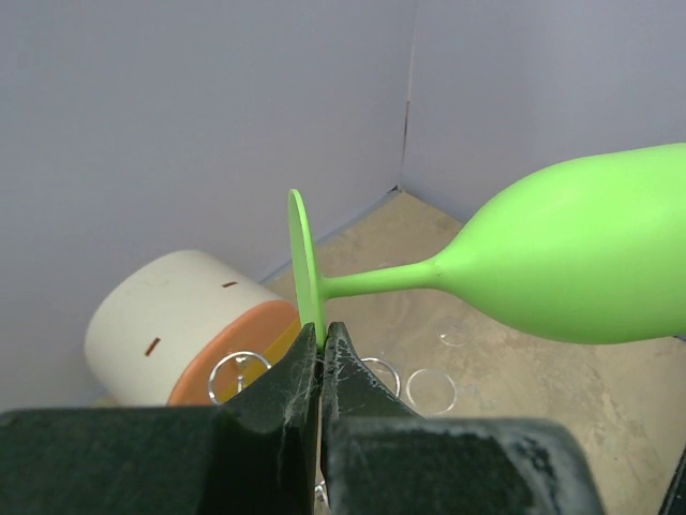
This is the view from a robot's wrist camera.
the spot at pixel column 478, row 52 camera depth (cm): 77.6
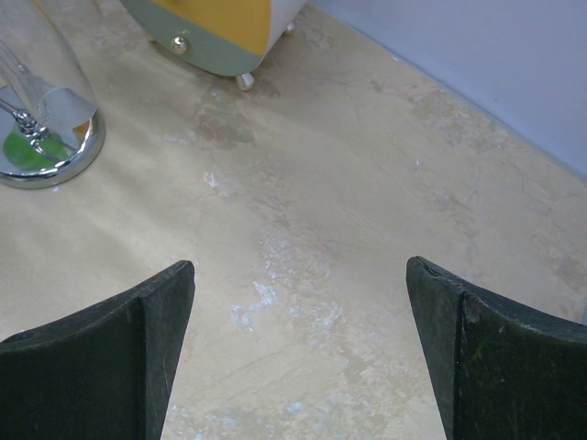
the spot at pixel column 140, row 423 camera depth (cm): 10.0
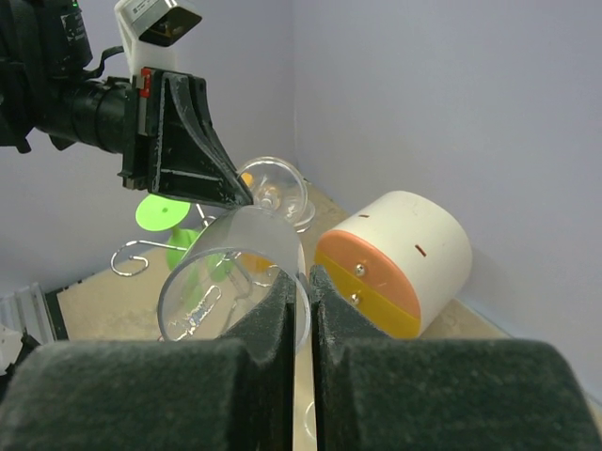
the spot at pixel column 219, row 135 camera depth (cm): 92.1
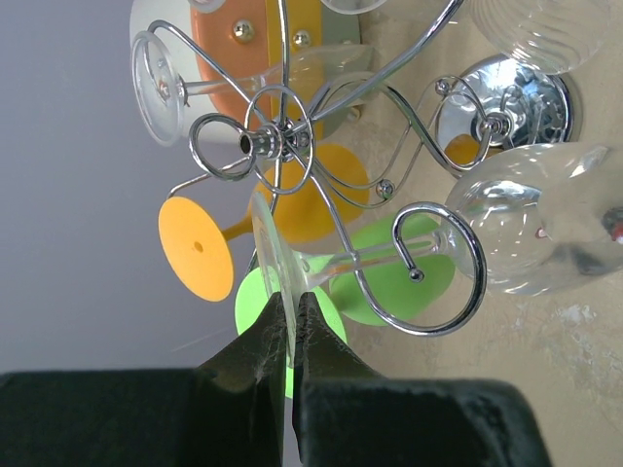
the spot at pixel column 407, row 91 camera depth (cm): 48.6
